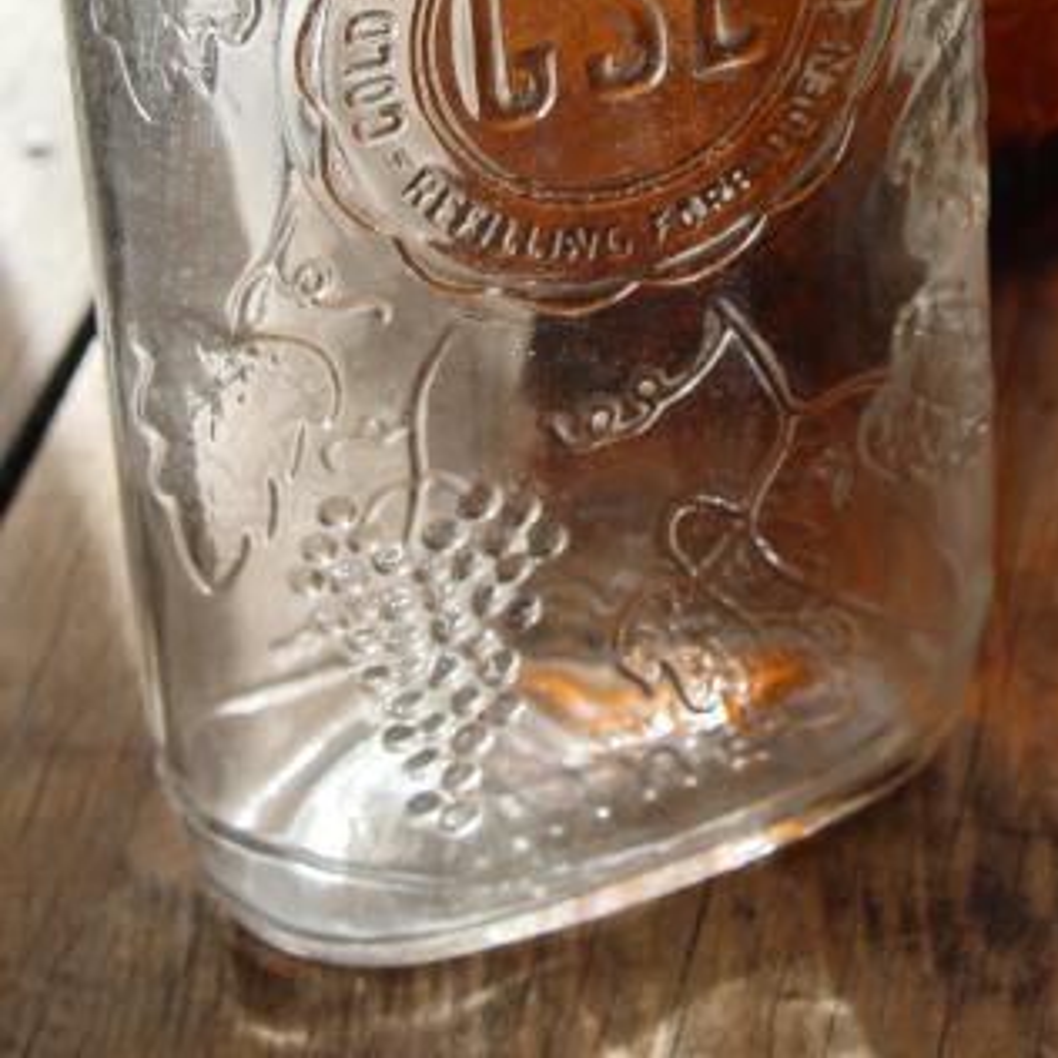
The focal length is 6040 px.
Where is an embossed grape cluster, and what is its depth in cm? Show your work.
Position in the image: (433, 631)
Edges: (426, 523), (450, 832)
Span in the image = sqrt((450 - 426)^2 + (832 - 523)^2) = 310 px
True span: about 3.3 cm
Depth = focal length * true span / span in the image = 6040 * 3.3 / 310 = 64.3 cm
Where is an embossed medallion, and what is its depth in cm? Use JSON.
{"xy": [604, 8], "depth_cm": 63.1}
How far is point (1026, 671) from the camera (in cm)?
68.9
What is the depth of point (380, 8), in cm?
62.1
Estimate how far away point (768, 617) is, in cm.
67.0
